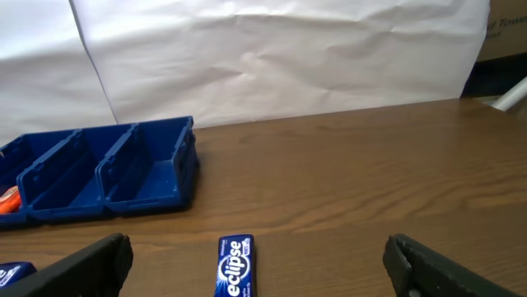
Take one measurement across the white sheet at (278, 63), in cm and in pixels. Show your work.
Actual span ≈ 80.0 cm
Edge pixels: (96, 63), (473, 63)
Span in pixels = 473 - 96 = 377 px
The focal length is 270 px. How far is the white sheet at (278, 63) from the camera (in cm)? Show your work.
Distance from the camera = focal length · actual span / span in pixels = 270 · 80.0 / 377 = 57.3 cm
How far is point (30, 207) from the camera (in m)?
0.344
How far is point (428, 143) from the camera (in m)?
0.475
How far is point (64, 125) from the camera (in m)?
0.593
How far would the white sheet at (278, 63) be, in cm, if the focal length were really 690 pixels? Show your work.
Distance from the camera = focal length · actual span / span in pixels = 690 · 80.0 / 377 = 146.4 cm
